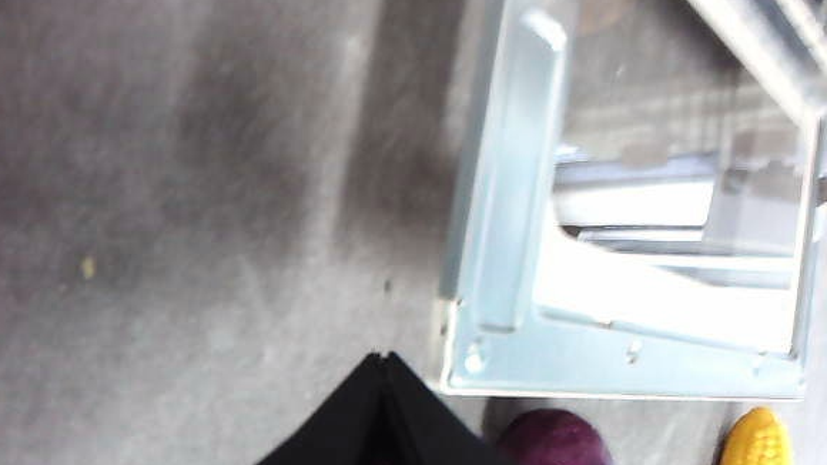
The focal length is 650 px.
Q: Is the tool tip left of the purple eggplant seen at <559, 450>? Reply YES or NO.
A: YES
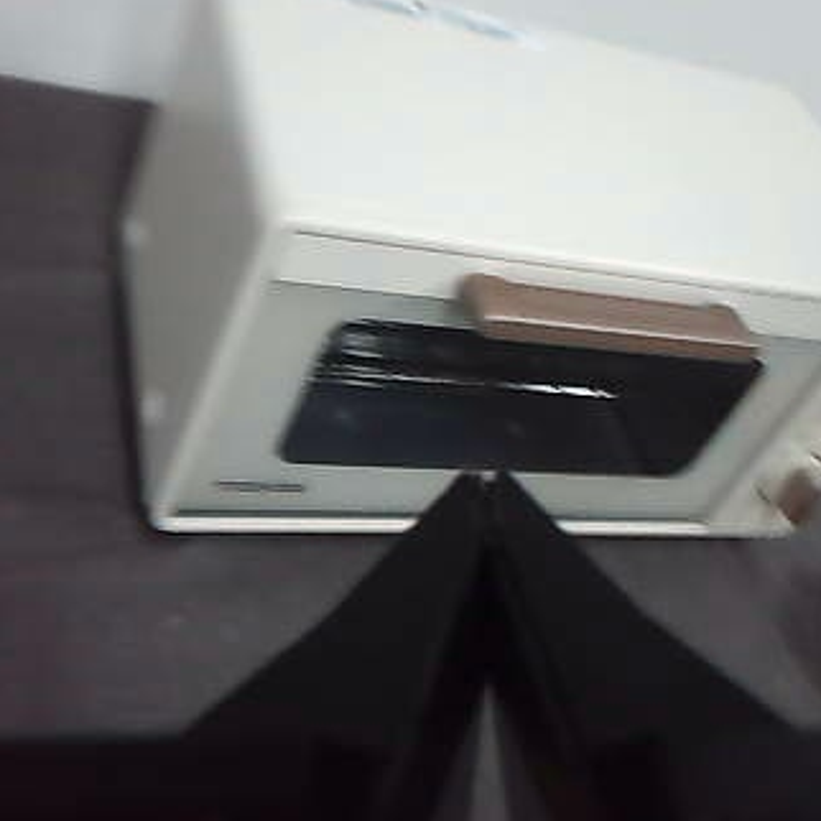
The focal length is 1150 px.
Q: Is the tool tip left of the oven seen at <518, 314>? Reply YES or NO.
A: YES
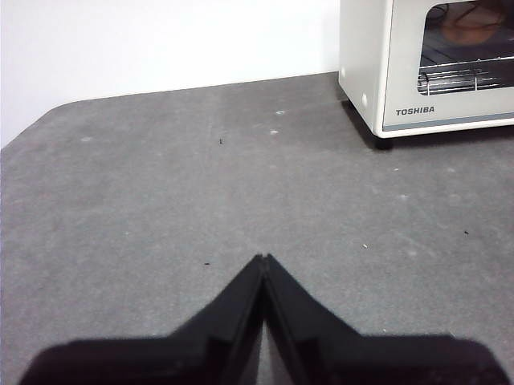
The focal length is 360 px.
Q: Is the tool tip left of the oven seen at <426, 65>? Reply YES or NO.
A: YES
